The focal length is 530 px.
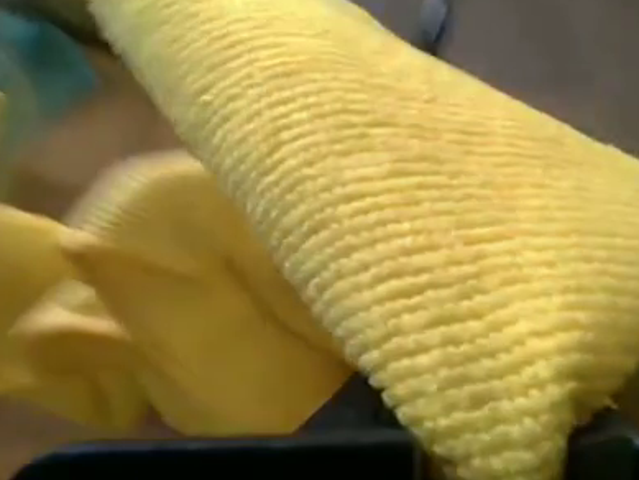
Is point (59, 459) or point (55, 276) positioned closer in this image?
point (59, 459)

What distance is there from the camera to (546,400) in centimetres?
6.1

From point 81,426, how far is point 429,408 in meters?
0.217

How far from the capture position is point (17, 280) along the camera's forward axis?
0.191 metres

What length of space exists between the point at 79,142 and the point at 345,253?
23.4 cm

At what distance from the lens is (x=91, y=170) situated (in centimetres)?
26.9

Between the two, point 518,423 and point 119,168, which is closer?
point 518,423

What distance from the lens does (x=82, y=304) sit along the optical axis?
185 mm

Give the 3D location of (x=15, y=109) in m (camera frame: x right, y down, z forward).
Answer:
(-0.140, -0.061, 0.268)

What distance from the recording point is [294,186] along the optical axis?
83 millimetres

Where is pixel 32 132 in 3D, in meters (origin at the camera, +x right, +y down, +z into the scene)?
(-0.134, -0.051, 0.271)

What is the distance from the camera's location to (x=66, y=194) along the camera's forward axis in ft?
0.870

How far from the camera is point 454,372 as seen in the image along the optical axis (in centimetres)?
6.4

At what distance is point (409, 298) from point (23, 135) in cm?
25.6

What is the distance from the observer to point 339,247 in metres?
0.076

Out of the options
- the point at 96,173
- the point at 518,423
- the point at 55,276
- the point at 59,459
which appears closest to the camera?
the point at 59,459

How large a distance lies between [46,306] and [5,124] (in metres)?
0.120

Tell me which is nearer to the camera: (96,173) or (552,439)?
(552,439)

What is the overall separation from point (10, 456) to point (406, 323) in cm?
23.1

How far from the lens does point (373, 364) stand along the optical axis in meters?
0.069

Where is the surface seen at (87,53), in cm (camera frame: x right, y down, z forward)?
(-11.3, -9.2, 27.9)

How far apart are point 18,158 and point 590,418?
0.277 metres

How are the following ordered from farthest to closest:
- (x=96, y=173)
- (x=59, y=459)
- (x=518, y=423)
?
(x=96, y=173), (x=518, y=423), (x=59, y=459)
